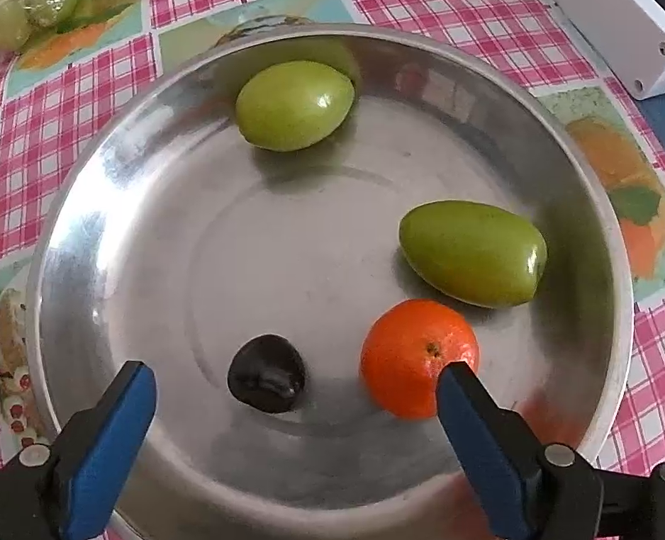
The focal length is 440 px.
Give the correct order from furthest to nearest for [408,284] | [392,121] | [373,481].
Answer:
[392,121] > [408,284] > [373,481]

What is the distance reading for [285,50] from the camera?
0.591ft

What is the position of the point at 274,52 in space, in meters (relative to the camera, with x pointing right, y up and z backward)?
(-0.025, 0.099, -0.180)

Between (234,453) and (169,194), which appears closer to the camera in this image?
(234,453)

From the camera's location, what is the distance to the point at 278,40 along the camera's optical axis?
0.581 ft

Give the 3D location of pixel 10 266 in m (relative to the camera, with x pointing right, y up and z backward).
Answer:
(-0.170, 0.000, -0.186)

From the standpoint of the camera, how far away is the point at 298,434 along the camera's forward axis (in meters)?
0.157

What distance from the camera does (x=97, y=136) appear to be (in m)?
0.167

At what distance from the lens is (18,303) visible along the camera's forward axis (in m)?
0.179

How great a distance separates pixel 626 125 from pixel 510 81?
0.299 ft

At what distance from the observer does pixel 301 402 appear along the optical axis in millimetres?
161

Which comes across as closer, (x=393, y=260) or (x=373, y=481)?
(x=373, y=481)

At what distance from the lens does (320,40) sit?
0.585 ft

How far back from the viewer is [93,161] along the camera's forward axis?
0.542 feet

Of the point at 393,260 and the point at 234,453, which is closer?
the point at 234,453

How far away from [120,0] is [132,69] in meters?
0.095

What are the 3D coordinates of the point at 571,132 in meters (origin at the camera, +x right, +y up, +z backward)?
(0.124, 0.068, -0.191)

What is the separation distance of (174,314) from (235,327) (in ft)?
0.090

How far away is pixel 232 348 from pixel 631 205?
0.198m

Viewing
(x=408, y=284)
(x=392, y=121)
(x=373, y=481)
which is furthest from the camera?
(x=392, y=121)

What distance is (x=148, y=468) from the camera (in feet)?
0.475

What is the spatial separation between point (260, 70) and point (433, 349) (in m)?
0.143

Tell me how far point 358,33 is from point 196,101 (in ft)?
0.266
